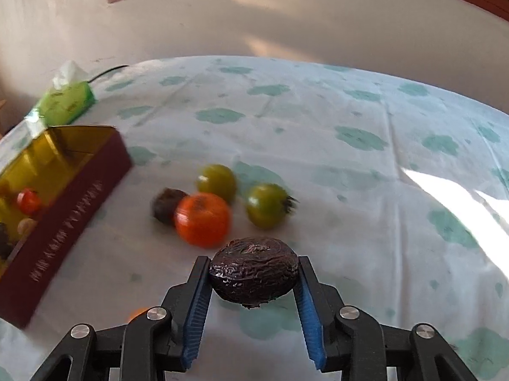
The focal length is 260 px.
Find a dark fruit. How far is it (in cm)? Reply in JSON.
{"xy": [165, 205], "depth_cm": 21.2}
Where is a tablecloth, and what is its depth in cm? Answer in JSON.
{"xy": [382, 163], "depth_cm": 25.8}
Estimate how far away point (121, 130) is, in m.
0.345
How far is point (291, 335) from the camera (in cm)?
15.2
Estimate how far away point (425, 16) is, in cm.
42.7
